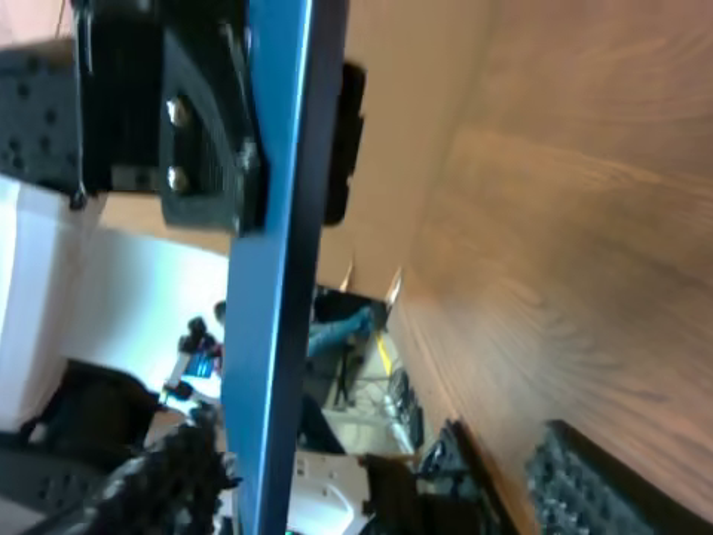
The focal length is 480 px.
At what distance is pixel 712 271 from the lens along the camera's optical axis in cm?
33.3

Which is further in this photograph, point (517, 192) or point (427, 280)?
point (427, 280)

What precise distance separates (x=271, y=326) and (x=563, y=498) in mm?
67

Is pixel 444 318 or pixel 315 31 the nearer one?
pixel 315 31

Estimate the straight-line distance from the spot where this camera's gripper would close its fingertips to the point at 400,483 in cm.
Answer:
40.1

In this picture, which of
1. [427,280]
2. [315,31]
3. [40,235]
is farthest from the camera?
[427,280]

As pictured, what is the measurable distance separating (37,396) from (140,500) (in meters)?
0.32

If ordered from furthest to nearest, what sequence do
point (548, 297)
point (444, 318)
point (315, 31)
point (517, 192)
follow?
1. point (444, 318)
2. point (517, 192)
3. point (548, 297)
4. point (315, 31)

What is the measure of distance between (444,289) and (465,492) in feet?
1.06

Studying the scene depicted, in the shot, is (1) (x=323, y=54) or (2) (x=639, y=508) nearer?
(2) (x=639, y=508)

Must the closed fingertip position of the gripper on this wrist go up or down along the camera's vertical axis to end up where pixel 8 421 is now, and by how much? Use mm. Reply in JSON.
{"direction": "down", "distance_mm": 65}

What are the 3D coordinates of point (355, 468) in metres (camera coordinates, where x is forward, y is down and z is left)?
(0.448, 0.186, 0.000)

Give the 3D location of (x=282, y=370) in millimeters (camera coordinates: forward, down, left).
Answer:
(109, 23, 16)

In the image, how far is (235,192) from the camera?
11.7 centimetres

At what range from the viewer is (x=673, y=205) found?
1.247ft

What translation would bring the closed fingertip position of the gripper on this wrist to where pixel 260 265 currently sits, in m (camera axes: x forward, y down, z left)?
(0.025, -0.035, 0.029)

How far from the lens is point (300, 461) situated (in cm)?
42.5

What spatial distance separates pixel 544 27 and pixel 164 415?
682 mm

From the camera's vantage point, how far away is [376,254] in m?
0.97

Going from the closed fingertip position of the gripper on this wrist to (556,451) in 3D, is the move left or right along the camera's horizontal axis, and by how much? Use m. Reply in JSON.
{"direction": "right", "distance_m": 0.030}

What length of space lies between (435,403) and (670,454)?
390mm

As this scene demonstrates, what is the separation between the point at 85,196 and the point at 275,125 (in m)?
0.20

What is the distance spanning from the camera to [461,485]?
1.772 feet

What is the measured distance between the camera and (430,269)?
84.3 cm

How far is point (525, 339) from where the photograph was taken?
0.53m

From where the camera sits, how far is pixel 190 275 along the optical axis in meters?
3.45

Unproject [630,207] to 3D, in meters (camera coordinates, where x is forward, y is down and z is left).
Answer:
(0.425, -0.055, -0.252)
